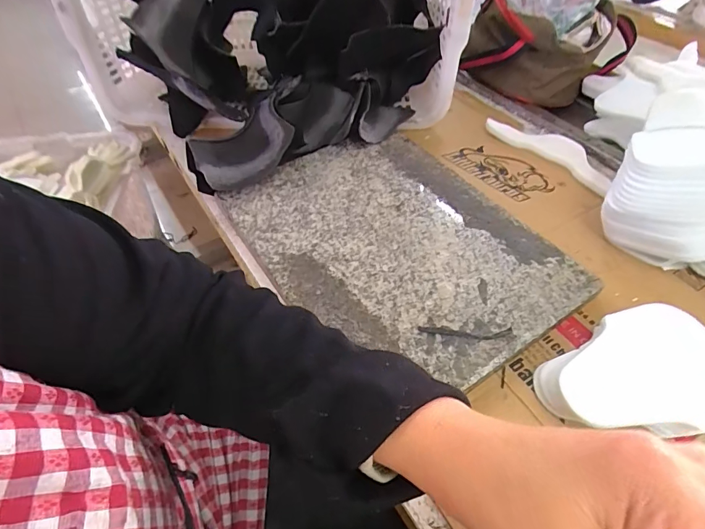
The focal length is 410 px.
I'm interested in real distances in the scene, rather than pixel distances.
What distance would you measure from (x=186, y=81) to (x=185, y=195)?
1.40m

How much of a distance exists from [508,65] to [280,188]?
47.6cm

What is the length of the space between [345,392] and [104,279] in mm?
140

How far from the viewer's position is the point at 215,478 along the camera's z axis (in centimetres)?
40.9

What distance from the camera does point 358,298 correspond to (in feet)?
1.47

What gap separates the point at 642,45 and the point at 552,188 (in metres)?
0.47

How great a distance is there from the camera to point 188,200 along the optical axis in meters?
1.89

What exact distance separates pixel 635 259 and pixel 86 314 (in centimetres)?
57.7

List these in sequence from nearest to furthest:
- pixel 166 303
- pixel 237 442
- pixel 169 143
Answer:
1. pixel 166 303
2. pixel 237 442
3. pixel 169 143

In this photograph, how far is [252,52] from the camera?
87.6 centimetres

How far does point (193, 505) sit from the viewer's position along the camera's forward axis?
1.113 feet

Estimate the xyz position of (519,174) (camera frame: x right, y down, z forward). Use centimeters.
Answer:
(25.3, -13.6, 62.5)

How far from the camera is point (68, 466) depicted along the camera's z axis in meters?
0.17

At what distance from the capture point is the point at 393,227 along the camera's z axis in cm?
51.9

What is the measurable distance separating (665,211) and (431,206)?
0.852ft

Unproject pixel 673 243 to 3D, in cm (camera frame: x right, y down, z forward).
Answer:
(36.2, -2.4, 46.8)

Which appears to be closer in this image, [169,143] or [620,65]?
[169,143]

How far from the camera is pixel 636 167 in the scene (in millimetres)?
480

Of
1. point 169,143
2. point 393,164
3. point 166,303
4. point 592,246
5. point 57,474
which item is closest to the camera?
point 57,474

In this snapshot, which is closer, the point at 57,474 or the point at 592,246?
the point at 57,474

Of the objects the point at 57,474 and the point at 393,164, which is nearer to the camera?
the point at 57,474

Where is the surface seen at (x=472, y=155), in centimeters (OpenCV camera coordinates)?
(19.0, -17.3, 65.7)

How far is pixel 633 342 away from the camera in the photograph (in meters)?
0.39
